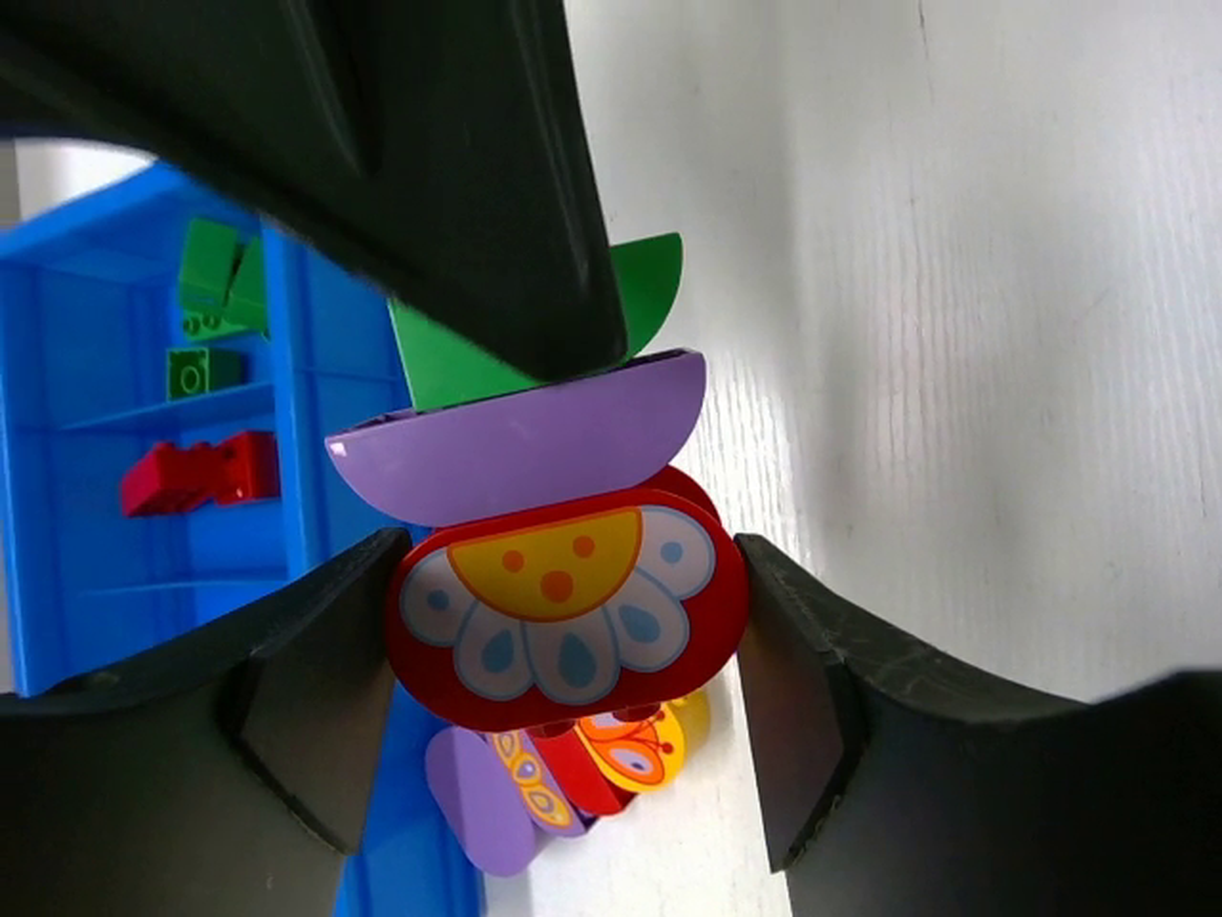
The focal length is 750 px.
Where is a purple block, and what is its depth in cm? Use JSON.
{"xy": [541, 447], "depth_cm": 12.2}
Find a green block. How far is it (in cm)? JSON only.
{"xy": [197, 371], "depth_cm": 38.1}
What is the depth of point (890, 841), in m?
0.067
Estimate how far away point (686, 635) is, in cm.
12.7
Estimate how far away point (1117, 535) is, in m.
0.233
